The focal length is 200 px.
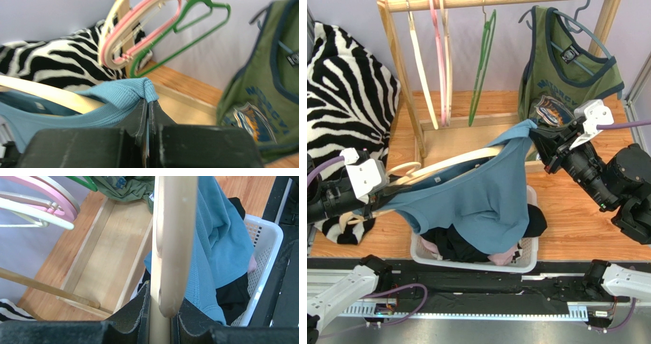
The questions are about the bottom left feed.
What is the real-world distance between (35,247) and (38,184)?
2.013 feet

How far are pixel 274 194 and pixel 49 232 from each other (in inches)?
32.10

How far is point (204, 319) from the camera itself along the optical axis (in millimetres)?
78

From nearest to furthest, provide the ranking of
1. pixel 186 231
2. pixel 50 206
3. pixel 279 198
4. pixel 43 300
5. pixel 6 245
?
1. pixel 186 231
2. pixel 50 206
3. pixel 279 198
4. pixel 6 245
5. pixel 43 300

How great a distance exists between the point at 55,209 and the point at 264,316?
506mm

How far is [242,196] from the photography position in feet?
2.04

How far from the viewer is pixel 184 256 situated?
0.07m

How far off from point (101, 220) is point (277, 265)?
601 millimetres

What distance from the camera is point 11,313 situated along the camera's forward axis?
0.62 m

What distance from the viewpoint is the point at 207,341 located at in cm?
3.7

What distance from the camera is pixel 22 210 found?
23.5 centimetres

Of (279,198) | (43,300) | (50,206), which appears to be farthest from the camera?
(43,300)

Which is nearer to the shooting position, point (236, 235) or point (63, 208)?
point (63, 208)

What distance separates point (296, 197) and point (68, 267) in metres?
0.78

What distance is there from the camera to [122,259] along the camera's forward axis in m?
0.68

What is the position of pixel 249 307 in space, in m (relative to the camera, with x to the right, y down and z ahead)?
(0.210, 0.098, 0.392)

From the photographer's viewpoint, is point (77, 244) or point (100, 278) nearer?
point (100, 278)

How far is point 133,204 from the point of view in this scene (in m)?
0.76

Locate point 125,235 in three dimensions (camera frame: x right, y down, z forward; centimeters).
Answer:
(-8.6, -8.6, 71.2)

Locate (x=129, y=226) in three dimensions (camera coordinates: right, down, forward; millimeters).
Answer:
(-73, -120, 722)

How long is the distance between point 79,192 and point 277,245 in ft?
2.51

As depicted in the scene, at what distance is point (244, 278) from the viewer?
1.376 ft
